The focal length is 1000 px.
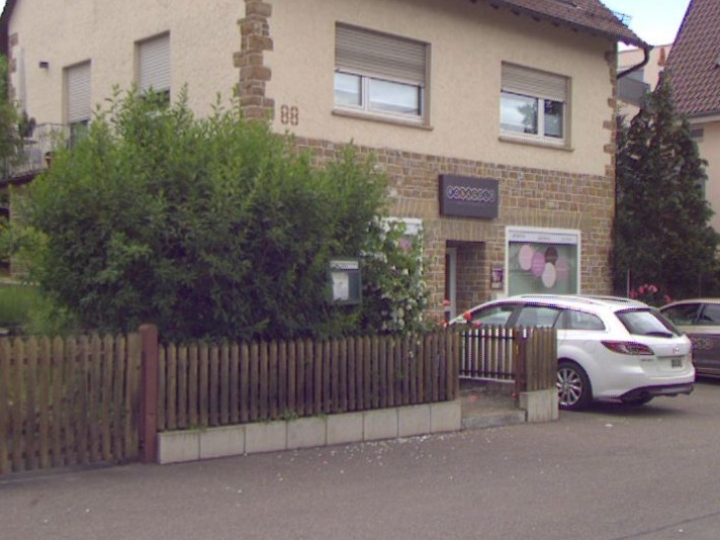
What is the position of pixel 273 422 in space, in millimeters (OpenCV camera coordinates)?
(-795, 1336, 9066)

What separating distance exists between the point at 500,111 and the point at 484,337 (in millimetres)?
7181

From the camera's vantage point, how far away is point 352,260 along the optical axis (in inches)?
399

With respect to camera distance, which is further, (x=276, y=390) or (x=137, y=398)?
(x=276, y=390)

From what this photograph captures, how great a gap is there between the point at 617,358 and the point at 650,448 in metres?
2.94

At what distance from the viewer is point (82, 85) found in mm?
19441

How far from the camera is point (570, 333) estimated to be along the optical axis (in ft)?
44.7

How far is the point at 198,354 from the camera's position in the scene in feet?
28.0

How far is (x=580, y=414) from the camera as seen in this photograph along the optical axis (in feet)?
42.0

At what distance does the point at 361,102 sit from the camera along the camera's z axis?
56.9 feet

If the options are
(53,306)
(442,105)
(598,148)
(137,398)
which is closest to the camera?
(137,398)

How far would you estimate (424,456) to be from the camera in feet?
29.8

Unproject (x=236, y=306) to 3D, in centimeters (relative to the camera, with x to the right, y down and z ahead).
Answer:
(-112, 32, 891)

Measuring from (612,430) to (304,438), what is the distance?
390 cm

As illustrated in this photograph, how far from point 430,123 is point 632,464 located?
9968 mm

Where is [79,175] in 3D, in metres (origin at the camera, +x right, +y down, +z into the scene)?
(-2.56, -0.83, 8.96)

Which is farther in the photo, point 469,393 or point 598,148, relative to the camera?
point 598,148

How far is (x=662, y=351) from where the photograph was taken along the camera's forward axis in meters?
13.2

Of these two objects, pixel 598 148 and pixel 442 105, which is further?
pixel 598 148

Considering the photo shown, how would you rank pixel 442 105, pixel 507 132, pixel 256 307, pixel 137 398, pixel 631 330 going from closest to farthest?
pixel 137 398 < pixel 256 307 < pixel 631 330 < pixel 442 105 < pixel 507 132

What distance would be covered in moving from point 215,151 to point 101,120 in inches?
41.0

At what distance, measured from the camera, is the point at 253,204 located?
356 inches

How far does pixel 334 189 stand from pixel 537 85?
12004 millimetres
